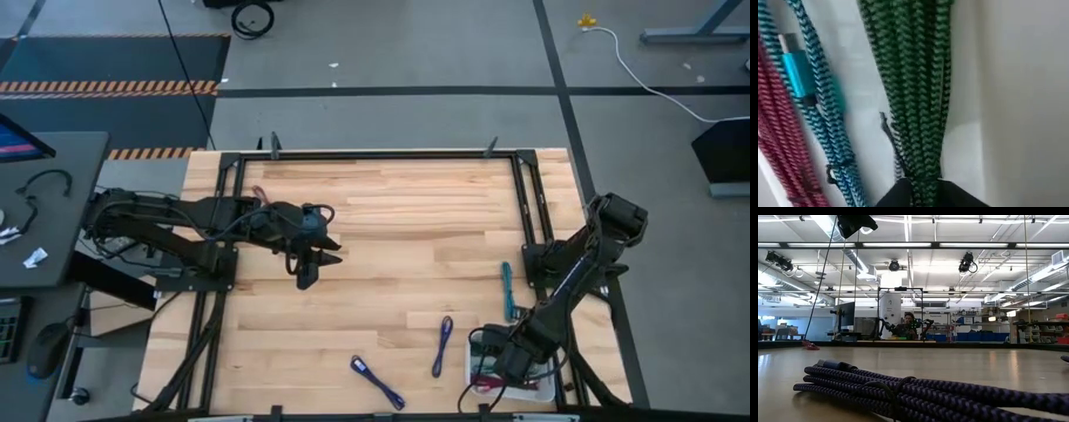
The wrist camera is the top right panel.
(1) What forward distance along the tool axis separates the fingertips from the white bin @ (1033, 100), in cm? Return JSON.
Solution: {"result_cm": 2.5}
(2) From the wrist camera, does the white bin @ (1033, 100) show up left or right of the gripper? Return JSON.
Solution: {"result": "right"}
